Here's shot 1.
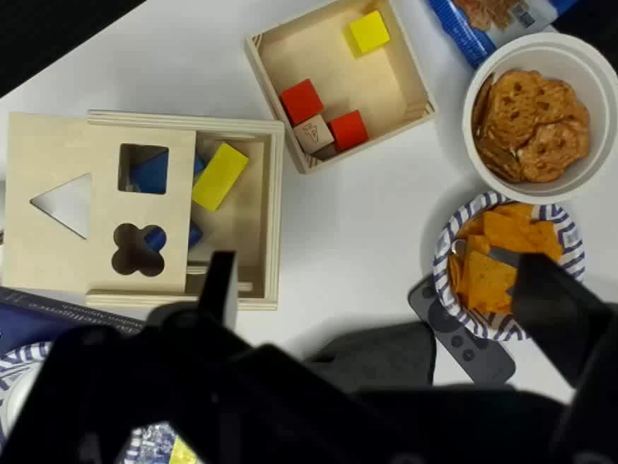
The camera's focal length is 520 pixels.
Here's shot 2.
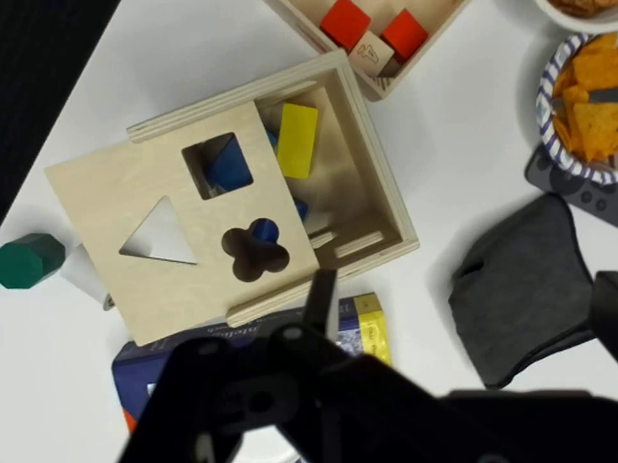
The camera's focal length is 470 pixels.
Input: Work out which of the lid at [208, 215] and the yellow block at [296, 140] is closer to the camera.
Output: the lid
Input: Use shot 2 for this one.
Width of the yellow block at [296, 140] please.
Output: 0.031 metres
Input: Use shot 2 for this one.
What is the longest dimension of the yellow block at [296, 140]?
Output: 0.060 metres
